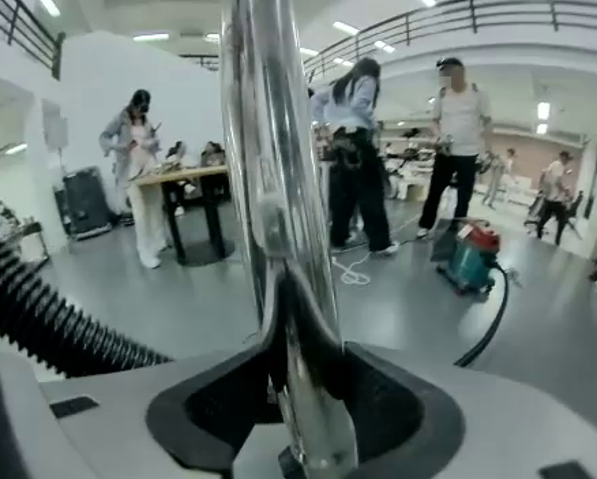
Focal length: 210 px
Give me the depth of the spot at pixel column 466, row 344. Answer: The camera is separated from the spot at pixel column 466, row 344 by 82 centimetres.
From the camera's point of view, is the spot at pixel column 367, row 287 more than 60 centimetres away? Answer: yes
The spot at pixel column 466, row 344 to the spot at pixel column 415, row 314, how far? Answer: The real-world distance between the spot at pixel column 466, row 344 and the spot at pixel column 415, row 314 is approximately 34 centimetres.
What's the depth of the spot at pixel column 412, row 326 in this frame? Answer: The scene depth at the spot at pixel column 412, row 326 is 99 centimetres.
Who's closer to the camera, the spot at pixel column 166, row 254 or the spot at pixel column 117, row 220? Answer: Depth-wise, of the spot at pixel column 166, row 254 and the spot at pixel column 117, row 220, the nearer is the spot at pixel column 166, row 254.
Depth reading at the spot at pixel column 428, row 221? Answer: The camera is separated from the spot at pixel column 428, row 221 by 208 centimetres.
